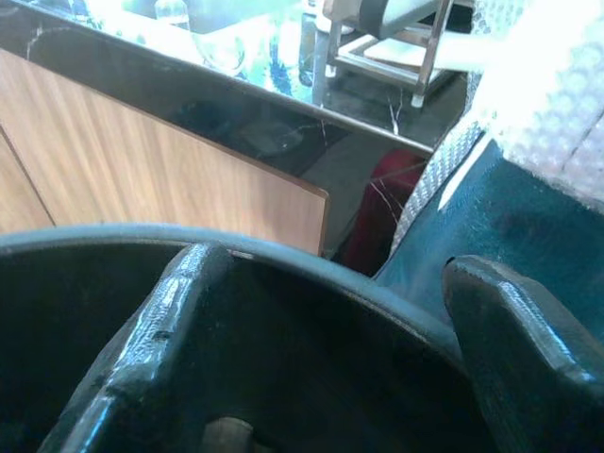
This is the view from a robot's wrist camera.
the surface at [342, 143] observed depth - 0.383 m
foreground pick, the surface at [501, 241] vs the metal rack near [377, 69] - the surface at [501, 241]
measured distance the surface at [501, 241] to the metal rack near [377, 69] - 0.239 m
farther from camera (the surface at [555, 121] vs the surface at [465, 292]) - the surface at [555, 121]
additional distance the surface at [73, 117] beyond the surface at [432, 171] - 0.409 m
